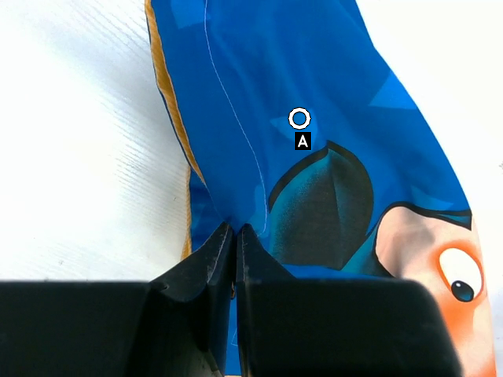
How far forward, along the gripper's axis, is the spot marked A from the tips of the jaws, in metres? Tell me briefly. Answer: 0.11 m.
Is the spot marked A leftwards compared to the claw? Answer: no
